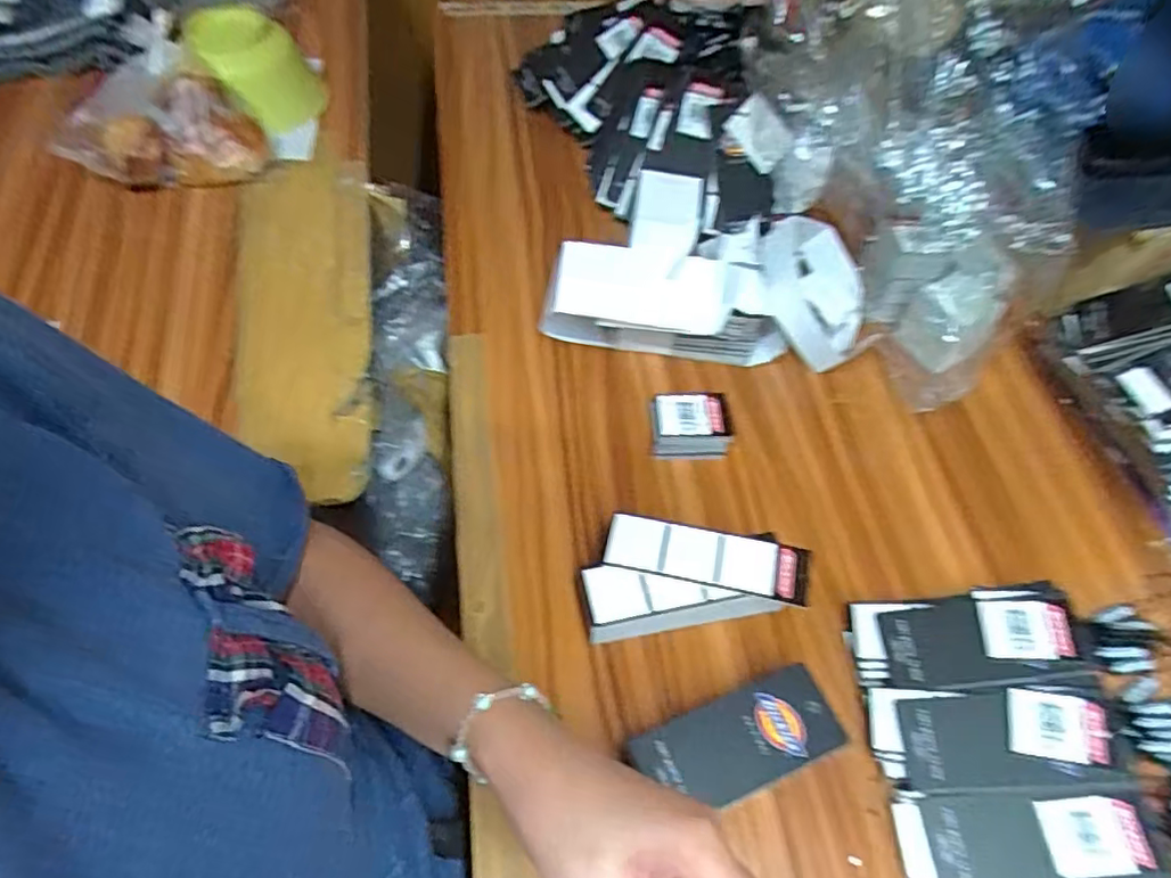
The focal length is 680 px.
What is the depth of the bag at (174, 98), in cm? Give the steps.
Opposite edges: (55, 153), (318, 66)
Actual size ~ 24.7 cm
Size in pixels = sqrt((318 - 55)**2 + (153 - 66)**2) = 277 px
Distance = focal length * actual size / size in pixels = 680 * 24.7 / 277 = 60.6 cm
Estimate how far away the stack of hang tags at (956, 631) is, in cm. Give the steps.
Opposite edges: (849, 651), (1085, 628)
Actual size ~ 13.8 cm
Size in pixels = sqrt((1085 - 849)**2 + (651 - 628)**2) = 237 px
Distance = focal length * actual size / size in pixels = 680 * 13.8 / 237 = 39.6 cm
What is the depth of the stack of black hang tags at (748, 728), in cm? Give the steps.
Opposite edges: (644, 776), (821, 692)
Actual size ~ 10.6 cm
Size in pixels = sqrt((821 - 644)**2 + (776 - 692)**2) = 196 px
Distance = focal length * actual size / size in pixels = 680 * 10.6 / 196 = 36.8 cm
